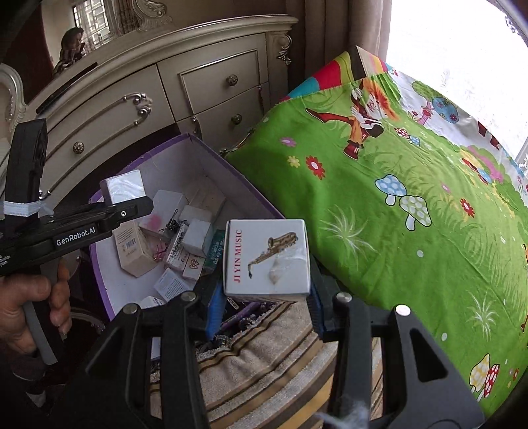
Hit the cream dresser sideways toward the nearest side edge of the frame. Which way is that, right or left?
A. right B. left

B.

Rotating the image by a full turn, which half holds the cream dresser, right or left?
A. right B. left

B.

